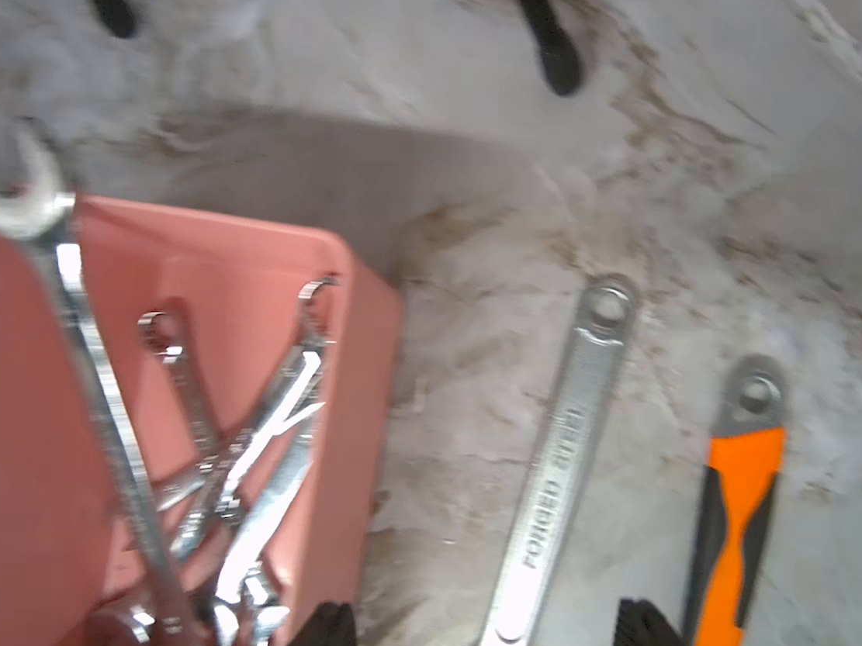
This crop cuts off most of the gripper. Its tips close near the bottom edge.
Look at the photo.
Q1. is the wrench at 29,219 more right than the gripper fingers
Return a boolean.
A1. false

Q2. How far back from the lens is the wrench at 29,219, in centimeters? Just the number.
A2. 19.1

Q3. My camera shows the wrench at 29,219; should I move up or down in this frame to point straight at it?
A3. up

